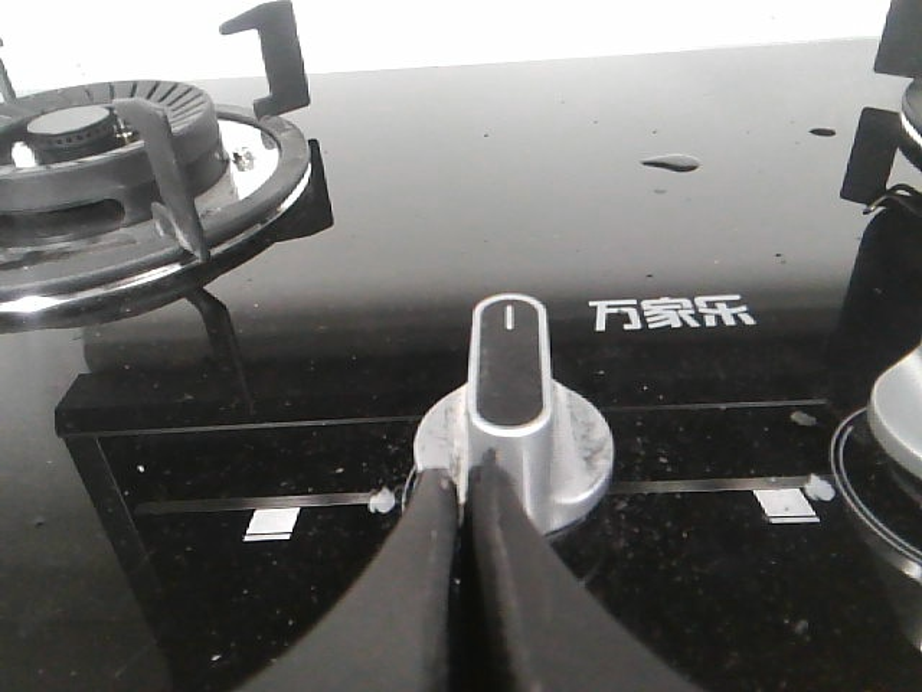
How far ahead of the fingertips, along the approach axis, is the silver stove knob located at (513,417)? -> 0.5 in
